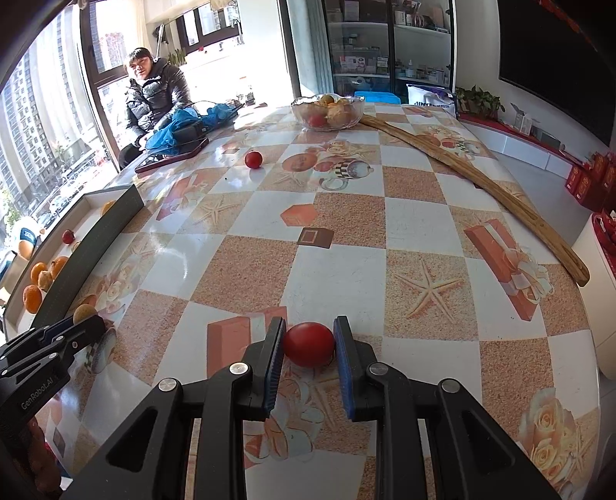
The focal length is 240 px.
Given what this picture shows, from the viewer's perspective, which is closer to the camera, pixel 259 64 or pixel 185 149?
pixel 185 149

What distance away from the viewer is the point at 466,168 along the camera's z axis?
0.212 m

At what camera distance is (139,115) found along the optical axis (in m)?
0.951

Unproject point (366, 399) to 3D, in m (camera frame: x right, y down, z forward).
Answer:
(0.018, 0.044, 0.066)

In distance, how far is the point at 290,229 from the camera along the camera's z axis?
186 mm

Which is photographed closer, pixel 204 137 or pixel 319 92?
pixel 204 137

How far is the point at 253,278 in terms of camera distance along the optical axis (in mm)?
157

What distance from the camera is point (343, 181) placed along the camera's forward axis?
0.735 ft

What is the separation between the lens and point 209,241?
186 millimetres

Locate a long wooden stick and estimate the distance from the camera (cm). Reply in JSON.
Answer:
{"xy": [475, 178], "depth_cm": 20.1}

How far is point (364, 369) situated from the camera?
78 millimetres

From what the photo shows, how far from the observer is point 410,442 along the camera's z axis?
44 mm

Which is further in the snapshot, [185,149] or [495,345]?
[185,149]

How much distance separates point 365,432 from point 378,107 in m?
0.563

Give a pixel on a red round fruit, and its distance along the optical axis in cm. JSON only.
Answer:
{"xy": [309, 344], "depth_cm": 10.6}

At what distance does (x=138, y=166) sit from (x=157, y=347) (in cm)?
42.4

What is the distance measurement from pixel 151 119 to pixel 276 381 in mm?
1572

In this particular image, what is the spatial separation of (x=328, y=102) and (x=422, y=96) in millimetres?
1319

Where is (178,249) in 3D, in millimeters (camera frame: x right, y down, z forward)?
(-117, -12, 186)
